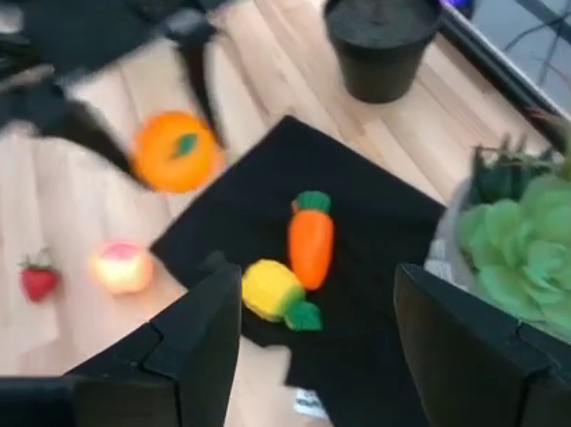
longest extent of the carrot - 4 inches
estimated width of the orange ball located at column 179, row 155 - 2 inches
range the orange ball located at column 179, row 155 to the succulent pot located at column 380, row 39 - 11 inches
